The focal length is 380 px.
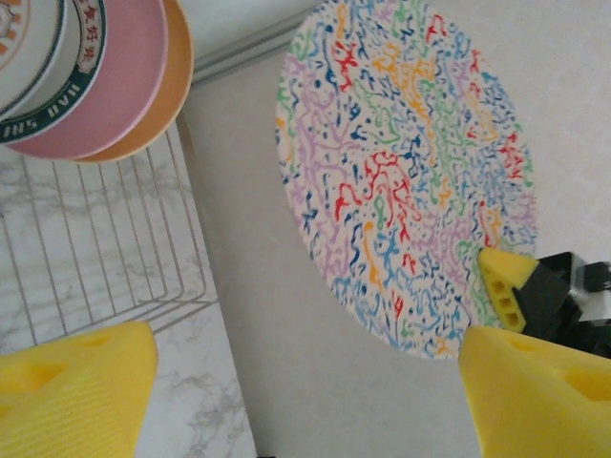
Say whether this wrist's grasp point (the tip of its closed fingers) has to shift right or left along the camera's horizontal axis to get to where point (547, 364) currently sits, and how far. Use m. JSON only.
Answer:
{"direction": "right", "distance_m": 0.045}

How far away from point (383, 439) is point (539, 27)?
682 mm

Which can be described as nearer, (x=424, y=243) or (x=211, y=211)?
(x=424, y=243)

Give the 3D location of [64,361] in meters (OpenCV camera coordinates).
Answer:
(-0.046, 0.026, 0.071)

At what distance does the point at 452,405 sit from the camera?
1.936 ft

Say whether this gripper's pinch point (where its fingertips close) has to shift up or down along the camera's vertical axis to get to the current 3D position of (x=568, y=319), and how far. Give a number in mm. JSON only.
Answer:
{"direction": "down", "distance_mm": 37}

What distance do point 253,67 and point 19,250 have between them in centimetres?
47.3

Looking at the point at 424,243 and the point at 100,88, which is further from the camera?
the point at 100,88

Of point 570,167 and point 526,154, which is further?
point 570,167

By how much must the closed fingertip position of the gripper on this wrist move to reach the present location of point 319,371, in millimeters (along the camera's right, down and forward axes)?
(26, 225, 562)

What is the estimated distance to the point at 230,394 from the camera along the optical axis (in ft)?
2.007

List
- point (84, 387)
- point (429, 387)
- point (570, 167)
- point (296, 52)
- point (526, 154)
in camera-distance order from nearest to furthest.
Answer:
point (84, 387), point (296, 52), point (526, 154), point (570, 167), point (429, 387)

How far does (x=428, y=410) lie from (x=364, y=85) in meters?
0.558

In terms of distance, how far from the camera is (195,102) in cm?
70.3

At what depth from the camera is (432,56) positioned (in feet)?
0.924

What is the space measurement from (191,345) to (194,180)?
0.314 m

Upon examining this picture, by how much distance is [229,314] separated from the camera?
0.706 meters

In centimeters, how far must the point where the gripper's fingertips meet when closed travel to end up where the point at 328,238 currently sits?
10.9

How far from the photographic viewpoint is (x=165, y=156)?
60.1 centimetres

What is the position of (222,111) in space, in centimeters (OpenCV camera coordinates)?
(-15.0, -21.4, 68.7)

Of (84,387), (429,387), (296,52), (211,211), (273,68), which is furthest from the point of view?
(211,211)

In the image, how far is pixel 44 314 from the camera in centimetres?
36.0

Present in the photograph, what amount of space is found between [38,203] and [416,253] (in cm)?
37.6

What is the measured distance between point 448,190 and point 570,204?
1.234 ft

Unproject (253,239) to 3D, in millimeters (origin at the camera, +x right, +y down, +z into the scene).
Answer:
(-93, 23, 683)

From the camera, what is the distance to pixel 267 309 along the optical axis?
0.682 meters

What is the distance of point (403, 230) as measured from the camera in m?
0.237
